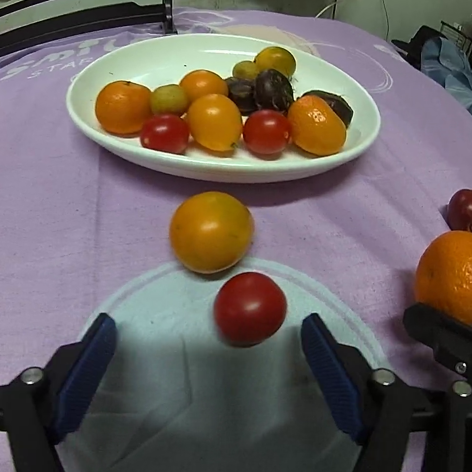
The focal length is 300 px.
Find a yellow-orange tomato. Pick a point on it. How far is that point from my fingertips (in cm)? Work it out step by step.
Where the fingertips would meet: at (206, 315), depth ≈ 13.1 cm
Yellow-orange tomato: at (211, 228), depth ≈ 12.5 cm
Ahead = object depth - fingertip depth = 12.5 - 13.1 = -0.6 cm
Right of the fingertips ≈ 0.2 cm
Down from the fingertips ≈ -3.9 cm
Distance = √(ahead² + right² + down²) = √((-0.6)² + 0.2² + (-3.9)²) = 4.0 cm
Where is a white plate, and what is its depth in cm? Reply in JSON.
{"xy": [154, 62], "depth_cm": 27.4}
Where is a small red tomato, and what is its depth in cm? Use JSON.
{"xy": [165, 132], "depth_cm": 16.6}
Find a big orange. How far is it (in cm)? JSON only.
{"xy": [456, 276], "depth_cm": 8.8}
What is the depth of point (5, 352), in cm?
11.4
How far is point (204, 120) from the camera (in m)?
0.171
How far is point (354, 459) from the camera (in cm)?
9.1
